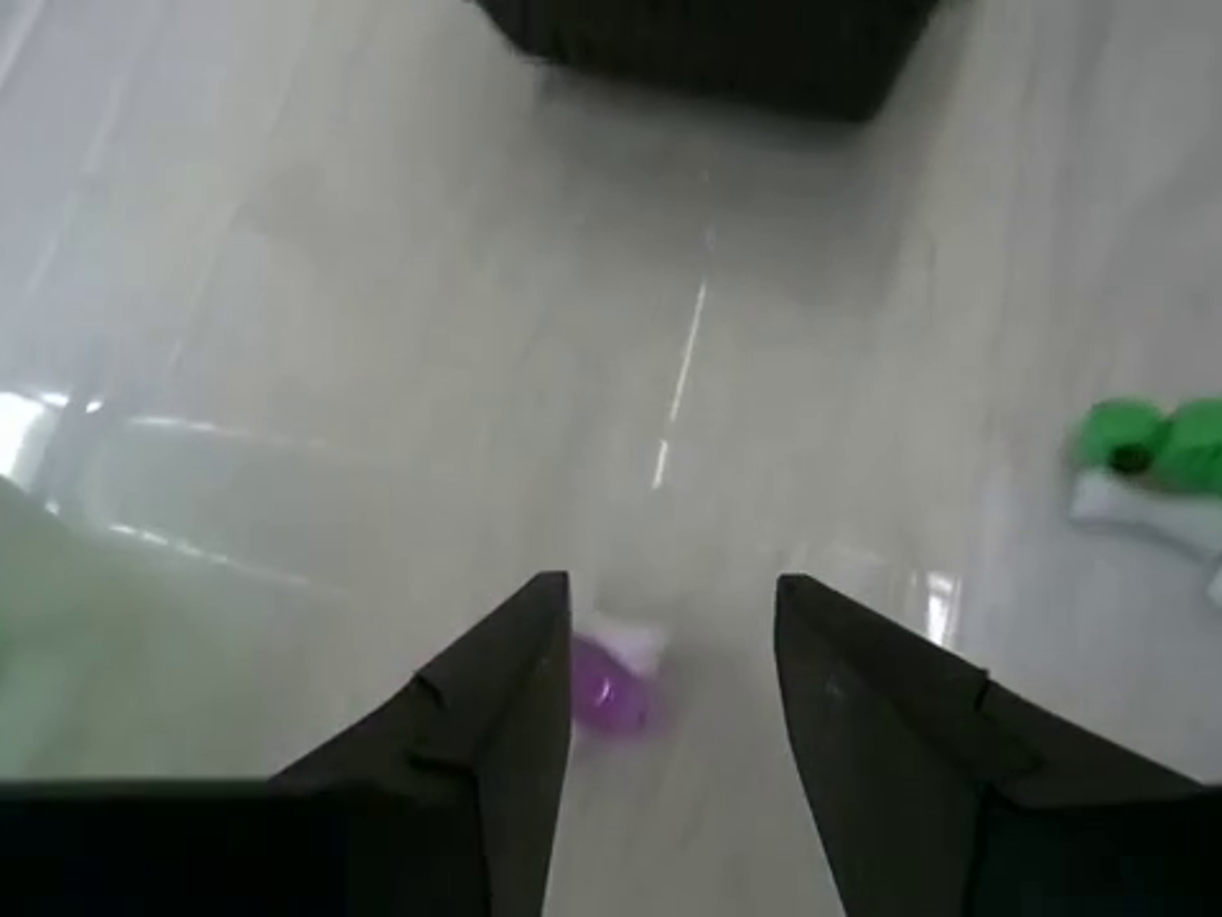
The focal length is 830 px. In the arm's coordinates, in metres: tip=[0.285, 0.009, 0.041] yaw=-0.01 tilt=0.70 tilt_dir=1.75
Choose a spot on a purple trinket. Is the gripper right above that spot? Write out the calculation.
Purple trinket: at (607, 683)
Where the gripper would land: (696, 651)
Offset right in the image ≈ -0.017 m
Offset up in the image ≈ -0.006 m
Image right, in the arm's axes = (cos(yaw), sin(yaw)) = (cos(-0.01), sin(-0.01)) = (1.000, -0.010)
Image up, in the arm's axes = (-sin(yaw), cos(yaw)) = (0.010, 1.000)
Move = offset right × image right + offset up × image up = -0.017 × (1.000, -0.010) + (-0.006) × (0.010, 1.000) = (-0.017, -0.006) m
Target = tip + move = (0.285, 0.009) + (-0.017, -0.006) = (0.268, 0.003) m
Length of the move = √((-0.017)² + (-0.006)²) = 0.018 m
Lined up (within 0.02 m)? 0.018 < 0.02, so yes
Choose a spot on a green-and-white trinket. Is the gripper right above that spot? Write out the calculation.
Green-and-white trinket: at (1205, 459)
Where the gripper would land: (696, 651)
Offset right in the image ≈ 0.086 m
Offset up in the image ≈ 0.028 m
Image right, in the arm's axes = (cos(yaw), sin(yaw)) = (cos(-0.01), sin(-0.01)) = (1.000, -0.010)
Image up, in the arm's axes = (-sin(yaw), cos(yaw)) = (0.010, 1.000)
Move = offset right × image right + offset up × image up = 0.086 × (1.000, -0.010) + 0.028 × (0.010, 1.000) = (0.086, 0.027) m
Target = tip + move = (0.285, 0.009) + (0.086, 0.027) = (0.371, 0.036) m
Length of the move = √(0.086² + 0.027²) = 0.090 m
Lined up (within 0.02 m)? 0.090 ≥ 0.02, so no
